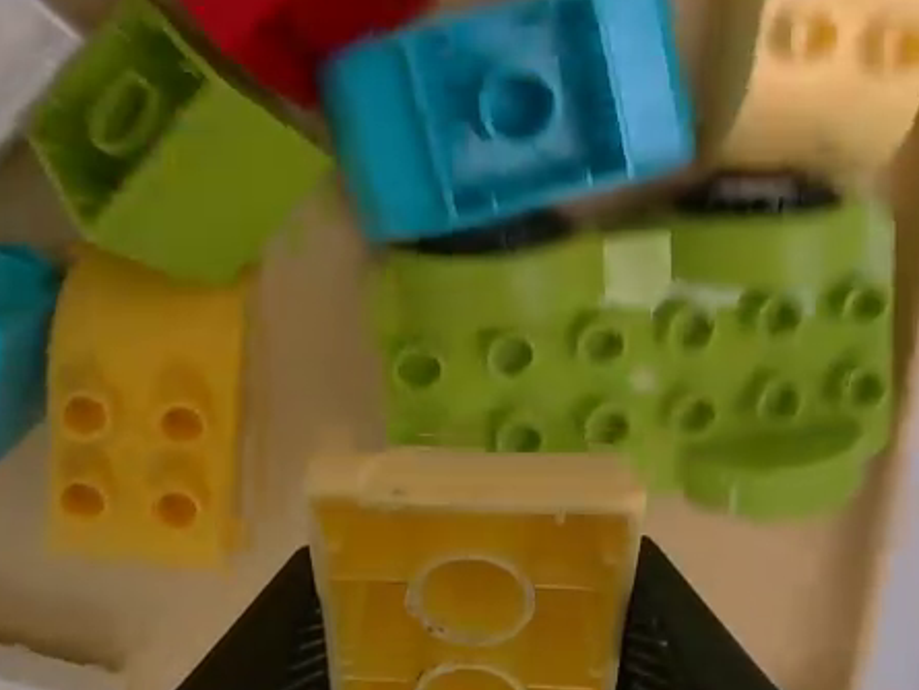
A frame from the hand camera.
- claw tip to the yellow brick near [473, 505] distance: 3 centimetres
